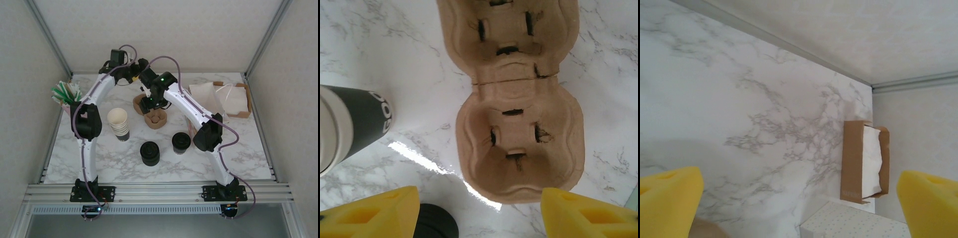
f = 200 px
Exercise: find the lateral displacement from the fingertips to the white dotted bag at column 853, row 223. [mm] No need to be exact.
The arm's lateral step to align the jaws with the white dotted bag at column 853, row 223 is 99 millimeters to the right.
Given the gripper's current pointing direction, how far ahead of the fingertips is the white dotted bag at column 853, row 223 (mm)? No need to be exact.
For the fingertips to be even with the white dotted bag at column 853, row 223, the arm must advance 147 millimeters.
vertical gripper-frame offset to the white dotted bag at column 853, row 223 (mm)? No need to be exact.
In the wrist camera image, the vertical offset of the white dotted bag at column 853, row 223 from the gripper's pointing line is 271 millimeters down.
